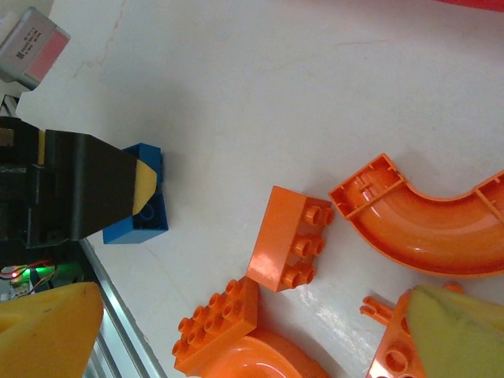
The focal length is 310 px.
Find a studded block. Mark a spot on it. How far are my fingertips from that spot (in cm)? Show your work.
Where the fingertips would meet: at (254, 299), depth ≈ 9.4 cm
Studded block: at (216, 323), depth ≈ 17.0 cm
Forward = object depth - fingertip depth = 17.0 - 9.4 = 7.6 cm
Right of the fingertips ≈ -2.0 cm
Down from the fingertips ≈ 4.0 cm
Distance = sqrt(forward^2 + right^2 + down^2) = sqrt(7.6^2 + (-2.0)^2 + 4.0^2) = 8.8 cm
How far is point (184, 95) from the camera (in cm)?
24.8
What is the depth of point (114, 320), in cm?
26.9
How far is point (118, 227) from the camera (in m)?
0.225
